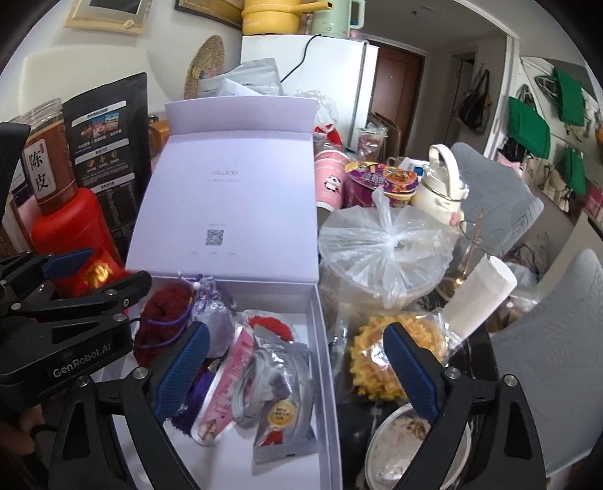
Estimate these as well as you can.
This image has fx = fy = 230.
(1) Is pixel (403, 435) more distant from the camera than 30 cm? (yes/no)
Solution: no
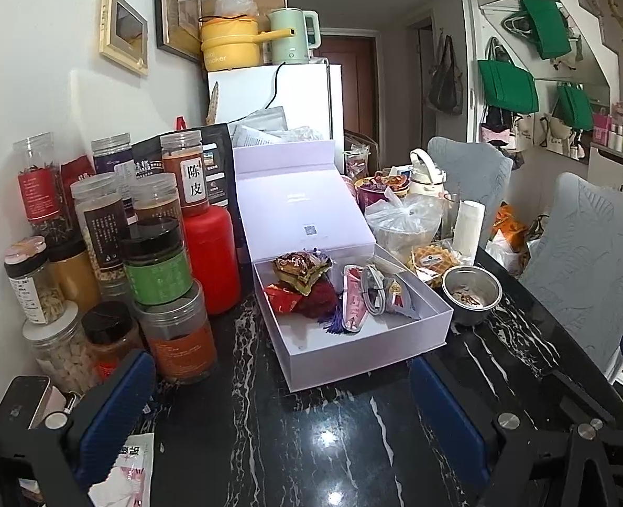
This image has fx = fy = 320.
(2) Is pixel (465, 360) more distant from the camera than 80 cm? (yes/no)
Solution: no
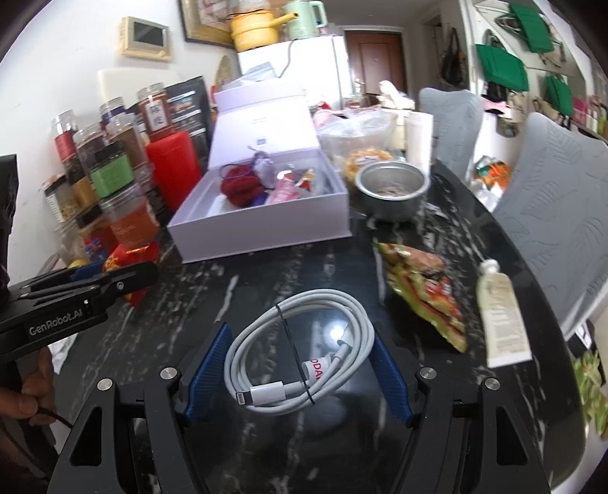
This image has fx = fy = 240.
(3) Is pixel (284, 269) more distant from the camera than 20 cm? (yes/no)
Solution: yes
